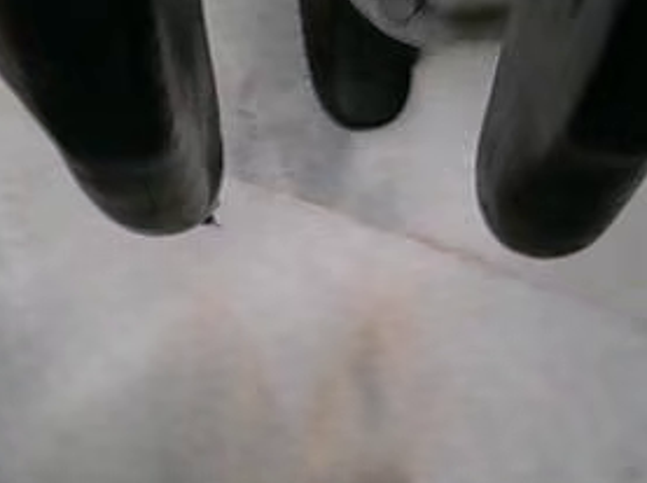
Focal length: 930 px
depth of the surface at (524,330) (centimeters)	64
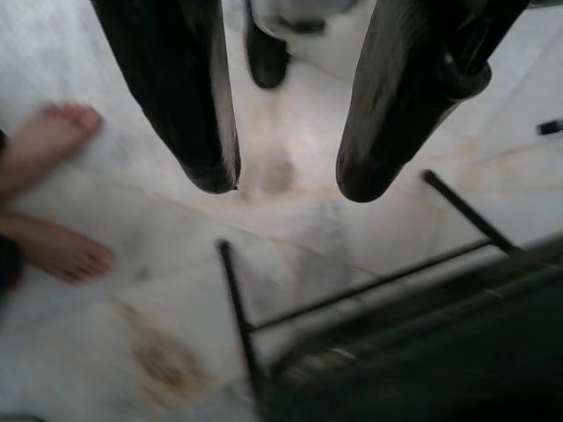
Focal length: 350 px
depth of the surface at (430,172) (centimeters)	64
